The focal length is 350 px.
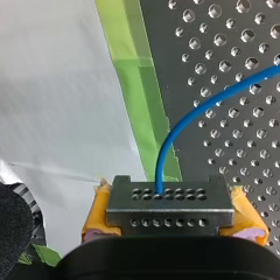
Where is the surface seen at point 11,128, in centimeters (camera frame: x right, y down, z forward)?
(-17.1, -1.5, 48.2)

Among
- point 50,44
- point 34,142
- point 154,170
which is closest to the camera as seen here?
point 50,44

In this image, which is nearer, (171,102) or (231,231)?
(231,231)

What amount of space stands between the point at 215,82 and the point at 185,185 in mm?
171

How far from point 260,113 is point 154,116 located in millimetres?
96

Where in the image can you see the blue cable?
[265, 72]

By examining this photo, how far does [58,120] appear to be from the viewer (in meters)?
0.412

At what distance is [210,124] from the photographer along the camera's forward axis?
0.297m

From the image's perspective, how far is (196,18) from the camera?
0.252m

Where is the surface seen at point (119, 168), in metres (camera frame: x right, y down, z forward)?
(-0.023, 0.032, 0.394)

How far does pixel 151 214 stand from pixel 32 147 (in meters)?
0.407

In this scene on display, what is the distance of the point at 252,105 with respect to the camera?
0.881ft

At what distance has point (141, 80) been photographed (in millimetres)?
306

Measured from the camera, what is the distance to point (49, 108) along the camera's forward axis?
406 mm

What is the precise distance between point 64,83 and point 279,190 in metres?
0.233

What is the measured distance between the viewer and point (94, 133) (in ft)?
1.264

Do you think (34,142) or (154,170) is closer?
(154,170)

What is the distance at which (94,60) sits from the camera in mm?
323
